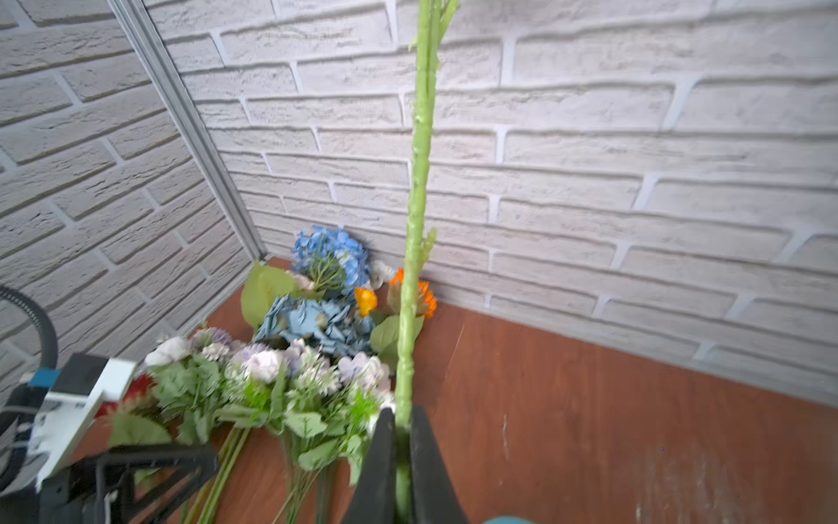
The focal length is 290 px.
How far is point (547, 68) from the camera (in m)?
0.322
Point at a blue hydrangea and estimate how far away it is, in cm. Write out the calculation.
Pixel: (330, 241)
Edges: (296, 240), (368, 272)
Apparent size = √((368 − 296)² + (272 − 240)²) = 79 px
Actual size ≈ 15.3 cm
Distance = focal length × actual size ÷ apparent size = 290 × 15.3 ÷ 79 = 56.2 cm
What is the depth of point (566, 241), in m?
0.431
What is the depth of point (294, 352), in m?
0.389
